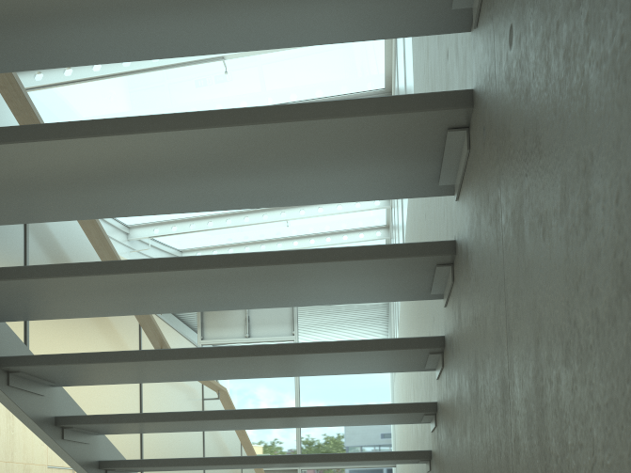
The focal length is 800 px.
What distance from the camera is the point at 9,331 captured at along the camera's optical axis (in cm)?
282

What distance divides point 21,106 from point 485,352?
6.67ft

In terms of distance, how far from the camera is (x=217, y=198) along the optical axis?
7.12 ft

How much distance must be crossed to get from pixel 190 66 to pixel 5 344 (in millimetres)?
6526

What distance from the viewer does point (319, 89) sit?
32.1ft

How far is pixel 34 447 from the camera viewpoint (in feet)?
32.4

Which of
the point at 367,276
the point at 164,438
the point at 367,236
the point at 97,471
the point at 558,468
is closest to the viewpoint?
the point at 558,468

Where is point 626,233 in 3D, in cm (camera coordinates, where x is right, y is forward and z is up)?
(25, 68, 0)

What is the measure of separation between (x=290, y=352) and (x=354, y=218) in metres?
11.7

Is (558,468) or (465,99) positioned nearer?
(558,468)

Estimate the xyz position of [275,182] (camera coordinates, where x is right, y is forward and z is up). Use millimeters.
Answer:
(-101, 2082, 125)

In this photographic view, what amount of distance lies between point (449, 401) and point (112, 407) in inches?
79.5

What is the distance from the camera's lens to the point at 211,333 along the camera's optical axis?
1640cm

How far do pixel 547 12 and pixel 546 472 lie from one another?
54cm

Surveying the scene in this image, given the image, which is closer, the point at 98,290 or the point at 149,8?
the point at 149,8

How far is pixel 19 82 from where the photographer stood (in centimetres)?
287

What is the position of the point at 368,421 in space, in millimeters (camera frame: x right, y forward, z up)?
(223, 3276, -761)

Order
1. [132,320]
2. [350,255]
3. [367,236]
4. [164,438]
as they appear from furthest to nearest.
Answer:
[367,236] → [164,438] → [132,320] → [350,255]

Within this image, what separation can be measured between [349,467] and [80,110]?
8775 mm

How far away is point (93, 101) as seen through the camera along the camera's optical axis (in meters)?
9.40

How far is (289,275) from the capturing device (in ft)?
7.55

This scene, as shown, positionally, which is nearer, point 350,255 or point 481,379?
point 481,379

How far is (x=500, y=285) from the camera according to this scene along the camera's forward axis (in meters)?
1.37
